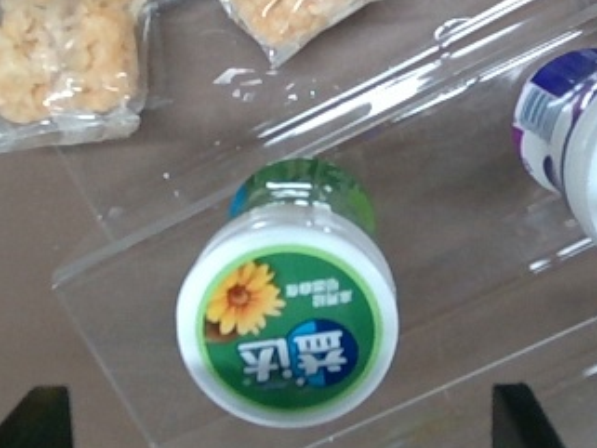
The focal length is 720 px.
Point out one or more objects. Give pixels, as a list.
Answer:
- clear acrylic step shelf (475,257)

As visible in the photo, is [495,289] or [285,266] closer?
[285,266]

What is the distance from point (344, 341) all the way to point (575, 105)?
0.088 metres

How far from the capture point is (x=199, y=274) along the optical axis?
0.178 m

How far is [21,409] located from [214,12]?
230 mm

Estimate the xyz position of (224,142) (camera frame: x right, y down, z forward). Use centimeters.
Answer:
(-3.5, -3.9, 34.0)

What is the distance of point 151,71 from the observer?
0.324 meters

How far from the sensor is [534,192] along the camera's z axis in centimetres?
33.9

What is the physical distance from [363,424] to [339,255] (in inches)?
9.15

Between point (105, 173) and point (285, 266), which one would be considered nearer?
point (285, 266)

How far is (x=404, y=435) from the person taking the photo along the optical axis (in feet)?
0.722

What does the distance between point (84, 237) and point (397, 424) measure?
0.604 feet

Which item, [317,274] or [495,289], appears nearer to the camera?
[317,274]

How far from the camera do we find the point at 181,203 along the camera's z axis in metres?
0.348

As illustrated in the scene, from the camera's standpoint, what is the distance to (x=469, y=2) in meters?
0.313

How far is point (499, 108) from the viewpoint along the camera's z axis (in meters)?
0.328

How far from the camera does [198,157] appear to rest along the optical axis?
1.125 feet

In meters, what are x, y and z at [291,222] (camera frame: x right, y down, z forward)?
(-0.002, -0.001, 0.179)
